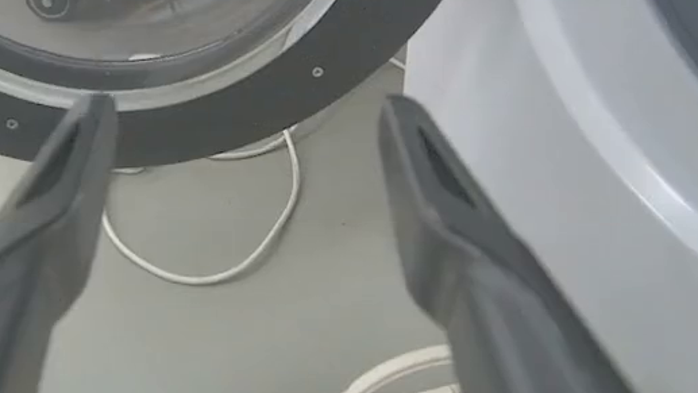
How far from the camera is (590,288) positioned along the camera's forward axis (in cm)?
52.6

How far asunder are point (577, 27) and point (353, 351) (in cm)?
35.9

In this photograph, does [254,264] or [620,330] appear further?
[254,264]

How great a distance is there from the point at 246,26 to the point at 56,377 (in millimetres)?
450

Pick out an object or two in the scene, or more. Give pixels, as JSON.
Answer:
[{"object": "white cable", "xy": [230, 274]}]

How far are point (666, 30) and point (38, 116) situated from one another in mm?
389

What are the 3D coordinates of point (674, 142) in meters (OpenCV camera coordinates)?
(0.195, -0.035, 0.438)

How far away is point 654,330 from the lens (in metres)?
0.496

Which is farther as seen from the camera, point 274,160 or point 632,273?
point 274,160

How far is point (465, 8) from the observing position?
505 mm

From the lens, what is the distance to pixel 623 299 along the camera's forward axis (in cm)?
50.7

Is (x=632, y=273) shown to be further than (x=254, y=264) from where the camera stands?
No

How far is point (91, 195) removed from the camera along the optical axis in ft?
0.301

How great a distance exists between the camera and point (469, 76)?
532mm

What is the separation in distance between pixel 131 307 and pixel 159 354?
0.217 feet

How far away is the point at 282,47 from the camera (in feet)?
1.087

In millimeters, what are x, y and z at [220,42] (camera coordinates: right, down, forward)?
(-65, -78, 328)

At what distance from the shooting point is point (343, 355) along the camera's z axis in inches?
25.89
